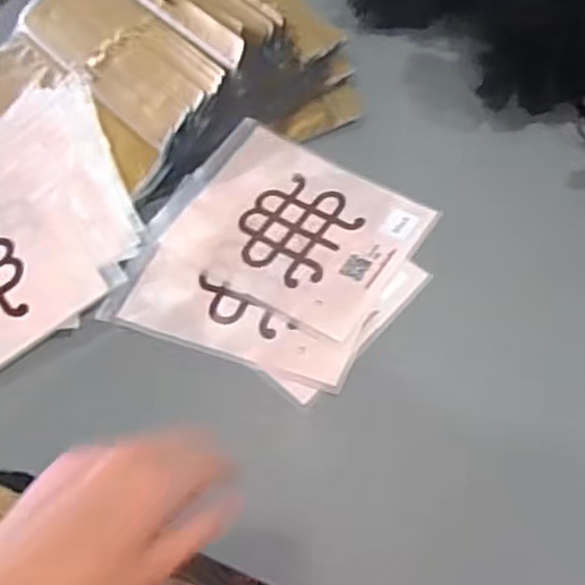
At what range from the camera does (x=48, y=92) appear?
2.207 feet

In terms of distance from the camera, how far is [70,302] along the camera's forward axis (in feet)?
1.927

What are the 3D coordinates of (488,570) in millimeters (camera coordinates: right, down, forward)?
(155, 219, 498)

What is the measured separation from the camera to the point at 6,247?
61.3cm

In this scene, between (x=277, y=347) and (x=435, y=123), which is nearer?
(x=277, y=347)

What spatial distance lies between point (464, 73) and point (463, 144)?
8.4 centimetres

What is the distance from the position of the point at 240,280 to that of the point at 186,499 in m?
0.248

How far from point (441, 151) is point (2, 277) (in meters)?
0.394

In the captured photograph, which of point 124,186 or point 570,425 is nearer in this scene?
point 570,425

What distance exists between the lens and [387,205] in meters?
0.590

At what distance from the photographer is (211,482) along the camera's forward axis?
1.260 feet

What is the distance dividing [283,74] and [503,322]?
0.335m

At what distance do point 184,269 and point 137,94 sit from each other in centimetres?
16.8

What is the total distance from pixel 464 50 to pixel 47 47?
1.338ft

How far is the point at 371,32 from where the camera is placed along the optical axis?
711 mm

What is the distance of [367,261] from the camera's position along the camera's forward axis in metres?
0.565

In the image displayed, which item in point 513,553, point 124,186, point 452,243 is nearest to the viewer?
point 513,553

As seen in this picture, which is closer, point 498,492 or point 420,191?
point 498,492

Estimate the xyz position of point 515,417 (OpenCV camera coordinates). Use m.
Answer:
(0.185, 0.104, 0.519)

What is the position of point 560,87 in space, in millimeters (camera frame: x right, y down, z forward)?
(244, -186, 563)

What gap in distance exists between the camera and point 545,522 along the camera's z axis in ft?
1.620

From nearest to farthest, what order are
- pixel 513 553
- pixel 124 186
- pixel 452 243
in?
pixel 513 553 → pixel 452 243 → pixel 124 186

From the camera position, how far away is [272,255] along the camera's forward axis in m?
0.595
